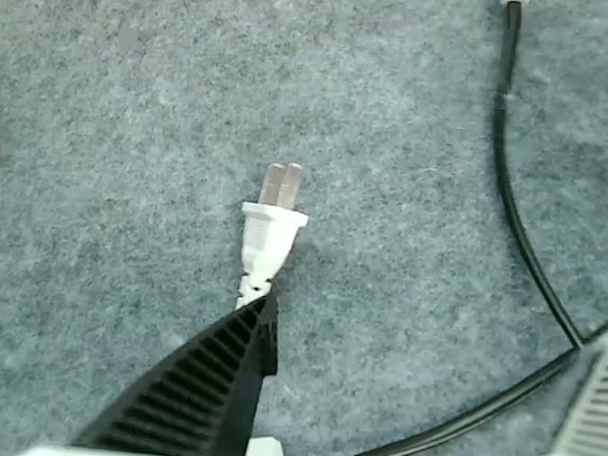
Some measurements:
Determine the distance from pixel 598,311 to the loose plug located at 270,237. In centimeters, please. 10.6 cm
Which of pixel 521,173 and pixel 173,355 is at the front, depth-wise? pixel 173,355
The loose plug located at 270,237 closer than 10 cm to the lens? no
